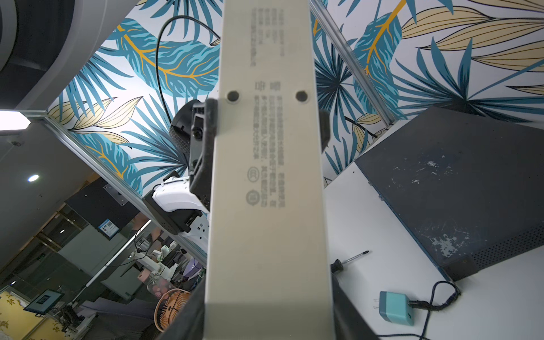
Which is farther away in this picture, point (168, 49) or the teal adapter located at (395, 308)? point (168, 49)
Let me know the depth of point (359, 93). In centimeters, please. Just the number. 82.4
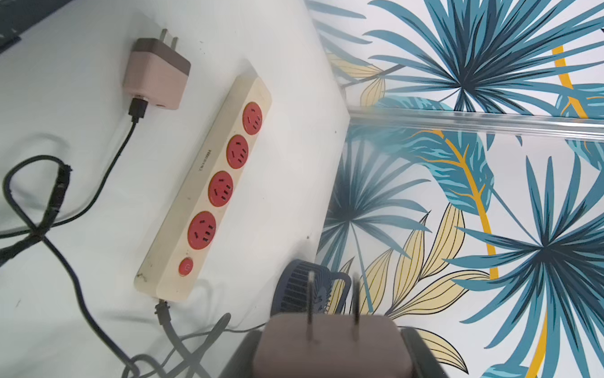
Which is farther away in this picture, the power strip located at (203, 189) or the pink adapter located at (331, 363)? power strip
Let me know the depth of point (476, 139). In centimeters, please. Just the number. 68.7
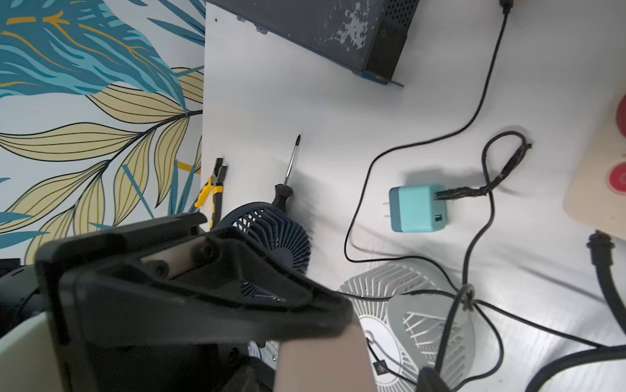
Which is farther away in this picture, the pink adapter located at (320, 378) or point (266, 148)? point (266, 148)
Let me know the depth of point (95, 321). In centimeters, please. Just the number. 9.4
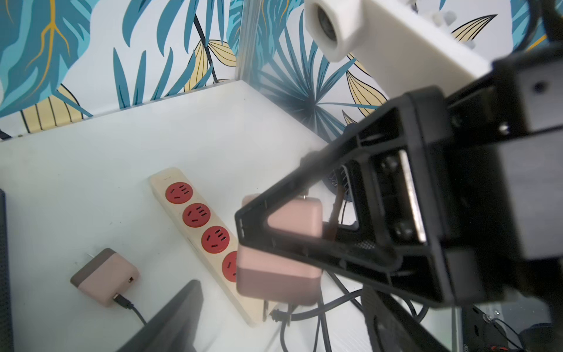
Which is farther away in this picture, point (382, 157) or the pink adapter located at (274, 277)? pink adapter located at (274, 277)
Let me know the depth of point (271, 336). In centimeters, please. Just the number. 24.8
